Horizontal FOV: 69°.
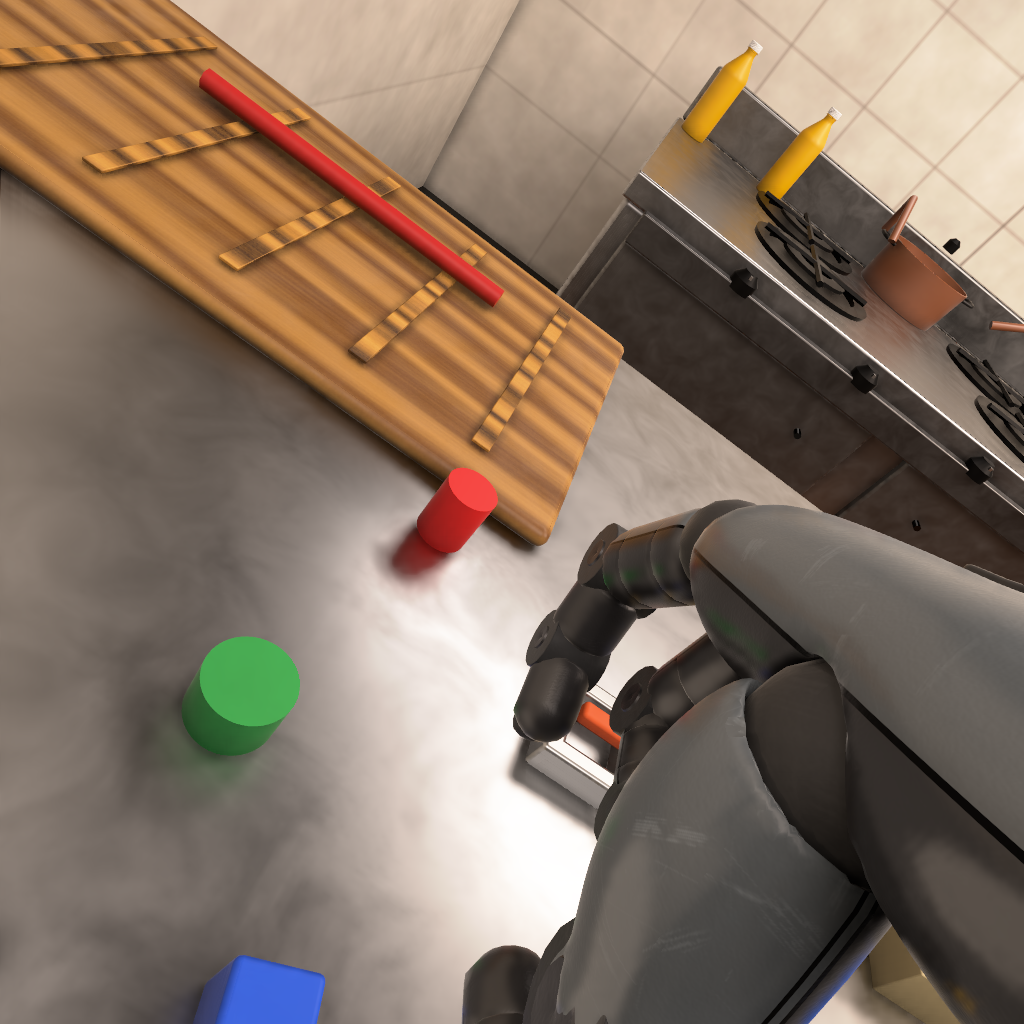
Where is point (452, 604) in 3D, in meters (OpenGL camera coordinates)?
(-0.037, -0.058, -0.470)

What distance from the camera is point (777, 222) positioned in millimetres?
1914

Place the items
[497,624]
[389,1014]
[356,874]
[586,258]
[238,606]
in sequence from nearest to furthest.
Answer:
1. [389,1014]
2. [356,874]
3. [238,606]
4. [497,624]
5. [586,258]

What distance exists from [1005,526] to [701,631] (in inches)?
55.79

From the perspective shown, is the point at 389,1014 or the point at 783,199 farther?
the point at 783,199

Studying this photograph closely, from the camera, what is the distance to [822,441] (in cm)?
168.8

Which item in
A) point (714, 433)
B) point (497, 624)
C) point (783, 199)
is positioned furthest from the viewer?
point (783, 199)

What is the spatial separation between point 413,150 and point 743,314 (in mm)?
1436

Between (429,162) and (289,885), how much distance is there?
2818mm

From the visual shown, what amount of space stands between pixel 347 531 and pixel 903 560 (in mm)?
399

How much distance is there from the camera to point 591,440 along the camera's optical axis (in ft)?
2.285

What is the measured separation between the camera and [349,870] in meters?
0.334

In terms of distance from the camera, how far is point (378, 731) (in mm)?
385

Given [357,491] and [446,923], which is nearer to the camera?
[446,923]

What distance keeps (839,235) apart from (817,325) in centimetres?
87.8

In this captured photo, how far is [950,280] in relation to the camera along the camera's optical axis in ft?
7.087

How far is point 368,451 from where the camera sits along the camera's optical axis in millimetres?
518

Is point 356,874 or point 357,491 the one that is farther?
point 357,491

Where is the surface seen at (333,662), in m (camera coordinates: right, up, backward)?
(-0.095, -0.080, -0.397)

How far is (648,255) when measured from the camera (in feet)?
5.070

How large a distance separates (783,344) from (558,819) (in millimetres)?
1382

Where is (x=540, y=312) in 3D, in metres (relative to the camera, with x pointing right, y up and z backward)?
(0.029, 0.205, -0.770)

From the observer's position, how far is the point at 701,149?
2031 millimetres
